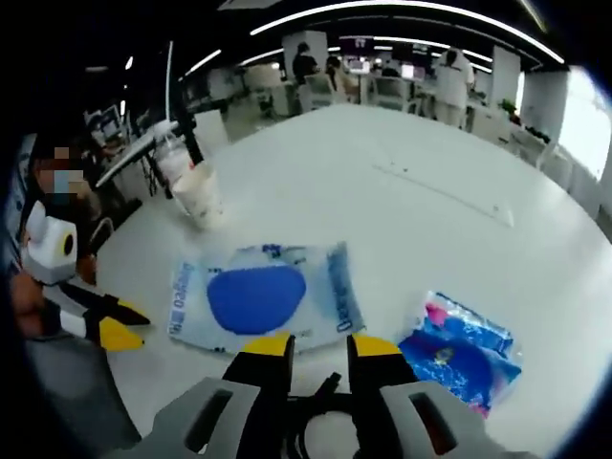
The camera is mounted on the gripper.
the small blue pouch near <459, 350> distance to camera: 12.1 cm
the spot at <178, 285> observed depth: 19.0 cm
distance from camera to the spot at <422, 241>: 23.1 cm
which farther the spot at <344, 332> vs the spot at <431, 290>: the spot at <431, 290>
